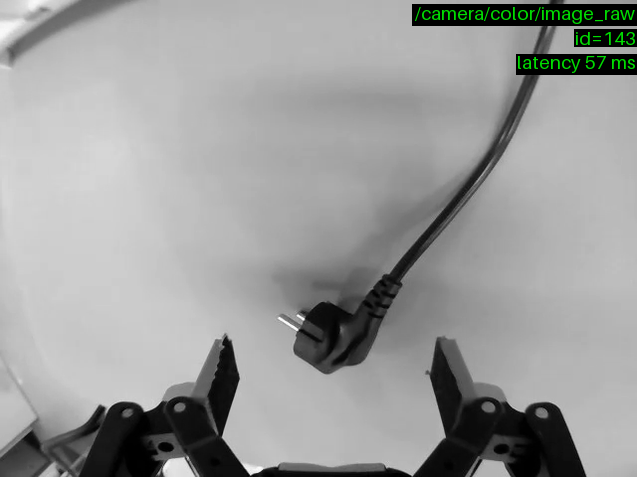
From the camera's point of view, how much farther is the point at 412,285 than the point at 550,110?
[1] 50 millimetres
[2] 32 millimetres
1
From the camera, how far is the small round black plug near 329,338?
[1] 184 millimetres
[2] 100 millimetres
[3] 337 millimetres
1
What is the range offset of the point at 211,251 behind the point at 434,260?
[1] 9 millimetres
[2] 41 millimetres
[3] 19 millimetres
2
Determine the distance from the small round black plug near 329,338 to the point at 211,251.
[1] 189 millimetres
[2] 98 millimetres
2
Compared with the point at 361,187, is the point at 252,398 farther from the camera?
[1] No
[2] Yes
2
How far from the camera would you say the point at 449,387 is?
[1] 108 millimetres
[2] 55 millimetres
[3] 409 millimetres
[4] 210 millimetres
1
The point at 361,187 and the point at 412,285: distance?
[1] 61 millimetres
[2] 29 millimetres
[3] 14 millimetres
1
